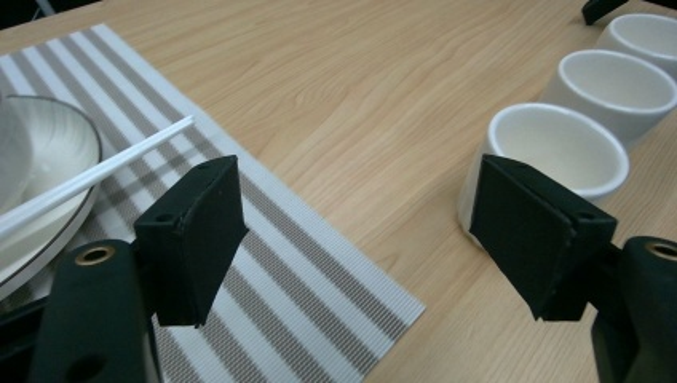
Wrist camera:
**Question:** Judge whether the spot at pixel 388,256 lies more than 9.4 cm away from the camera.
**Answer:** yes

**Question:** What is the depth value of the spot at pixel 395,153, in cm?
**Answer:** approx. 26.0 cm

**Question:** What's the range from the camera to the spot at pixel 246,138, in cm?
**Answer:** approx. 27.1 cm

**Question:** how about the spot at pixel 597,93, is it farther than 10 cm from the camera
**Answer:** yes

**Question:** depth from camera for the spot at pixel 399,190
Use cm.
**Answer:** approx. 23.8 cm

**Question:** Could you estimate how far the spot at pixel 449,244 is from the camera, in cm?
**Answer:** approx. 21.3 cm

